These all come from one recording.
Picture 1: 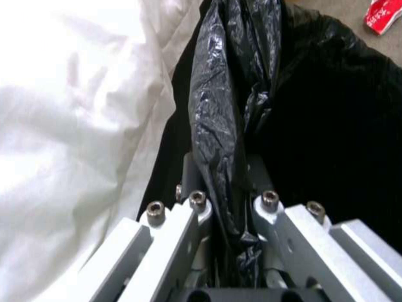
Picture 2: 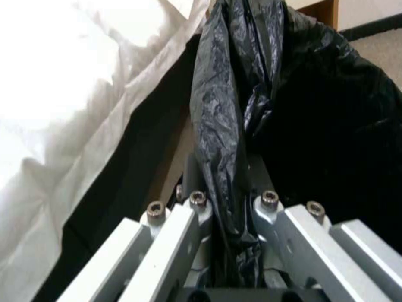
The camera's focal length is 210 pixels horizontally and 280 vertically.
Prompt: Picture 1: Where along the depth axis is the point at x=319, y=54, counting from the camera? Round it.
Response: About 0.16 meters from the camera.

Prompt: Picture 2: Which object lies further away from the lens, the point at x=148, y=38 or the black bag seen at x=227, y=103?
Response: The point at x=148, y=38 is farther.

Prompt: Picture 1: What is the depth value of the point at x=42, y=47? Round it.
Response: 0.21 meters.

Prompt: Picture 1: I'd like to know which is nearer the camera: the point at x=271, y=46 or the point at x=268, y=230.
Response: The nearer one is the point at x=268, y=230.

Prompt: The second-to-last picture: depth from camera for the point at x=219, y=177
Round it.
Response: The camera is 0.10 meters from the point at x=219, y=177.

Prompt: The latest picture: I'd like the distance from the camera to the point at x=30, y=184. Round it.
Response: About 0.19 meters.

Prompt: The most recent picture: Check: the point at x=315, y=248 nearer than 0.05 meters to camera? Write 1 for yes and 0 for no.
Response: 0

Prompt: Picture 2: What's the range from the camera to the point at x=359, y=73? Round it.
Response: Around 0.18 meters.

